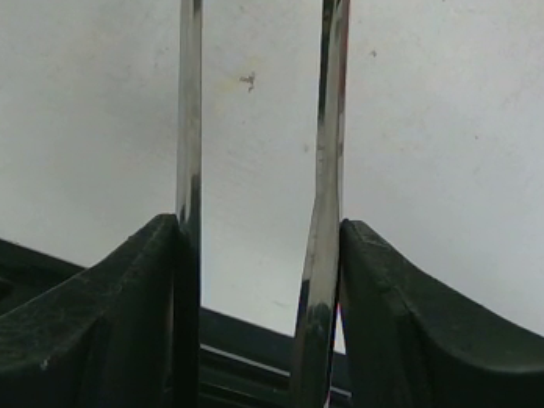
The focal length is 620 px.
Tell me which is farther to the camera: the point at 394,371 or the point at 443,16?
the point at 443,16

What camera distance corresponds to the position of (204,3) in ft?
0.761

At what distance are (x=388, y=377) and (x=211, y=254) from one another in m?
0.211

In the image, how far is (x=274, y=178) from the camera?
287 mm

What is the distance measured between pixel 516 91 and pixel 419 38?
0.247 ft

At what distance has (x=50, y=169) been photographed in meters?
0.242

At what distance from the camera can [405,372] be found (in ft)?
0.257

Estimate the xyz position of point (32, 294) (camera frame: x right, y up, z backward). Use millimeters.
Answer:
(-104, -39, -269)

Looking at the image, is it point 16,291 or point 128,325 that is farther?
point 16,291

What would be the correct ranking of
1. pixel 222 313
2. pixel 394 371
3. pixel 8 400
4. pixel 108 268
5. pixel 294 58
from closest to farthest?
pixel 8 400, pixel 394 371, pixel 108 268, pixel 294 58, pixel 222 313

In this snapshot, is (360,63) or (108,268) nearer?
(108,268)

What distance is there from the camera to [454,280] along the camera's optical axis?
1.234 ft

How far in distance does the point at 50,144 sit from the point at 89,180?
2.3cm

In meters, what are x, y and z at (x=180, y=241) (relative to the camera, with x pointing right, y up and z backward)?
(-0.021, -0.008, -0.141)

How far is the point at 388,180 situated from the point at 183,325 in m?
0.197

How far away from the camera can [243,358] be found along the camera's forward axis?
337 mm

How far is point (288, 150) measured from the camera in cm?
28.2

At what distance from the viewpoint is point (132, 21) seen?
0.226m

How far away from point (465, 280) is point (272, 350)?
0.418ft

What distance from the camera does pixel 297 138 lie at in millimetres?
281

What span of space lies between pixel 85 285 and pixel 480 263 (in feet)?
1.056

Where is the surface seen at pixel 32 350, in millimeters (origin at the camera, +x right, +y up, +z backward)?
(-27, -16, -70)

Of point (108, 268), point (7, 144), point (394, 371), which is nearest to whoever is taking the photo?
point (394, 371)
